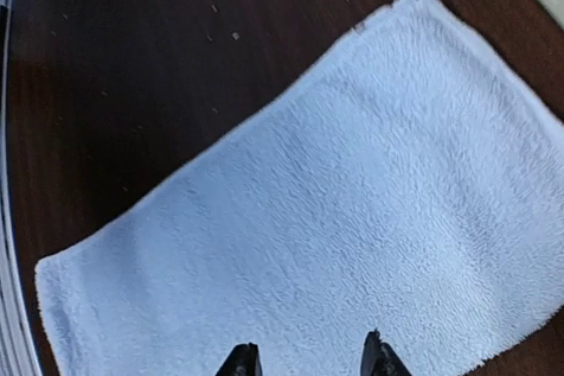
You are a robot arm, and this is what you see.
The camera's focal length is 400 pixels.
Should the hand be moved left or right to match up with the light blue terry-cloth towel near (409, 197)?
For the light blue terry-cloth towel near (409, 197), it's right.
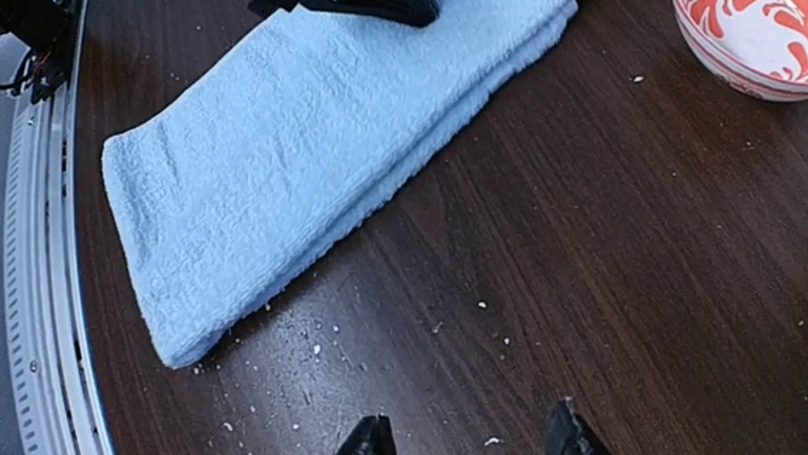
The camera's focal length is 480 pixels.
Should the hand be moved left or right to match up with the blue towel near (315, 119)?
For the blue towel near (315, 119), it's left.
